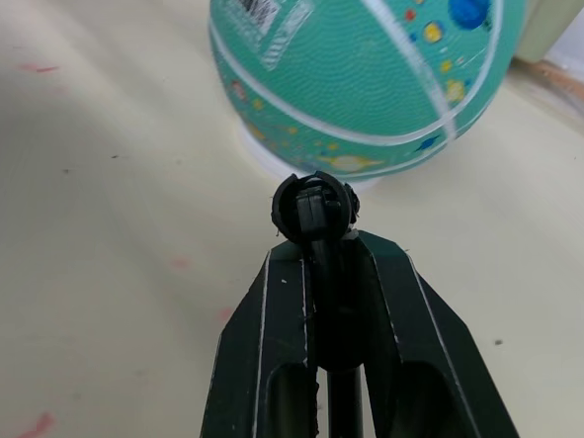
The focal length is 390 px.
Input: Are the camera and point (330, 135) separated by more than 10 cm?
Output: yep
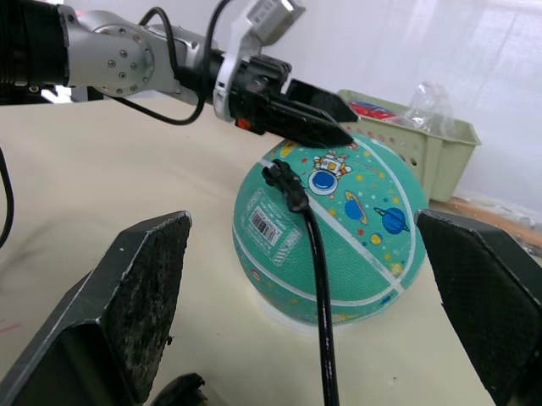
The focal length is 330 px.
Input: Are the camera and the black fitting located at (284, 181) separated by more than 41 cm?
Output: nope
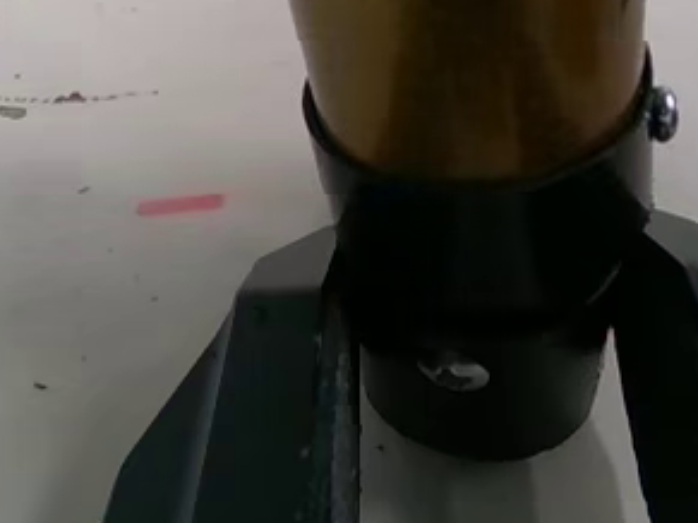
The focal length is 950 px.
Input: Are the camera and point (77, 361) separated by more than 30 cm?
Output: nope
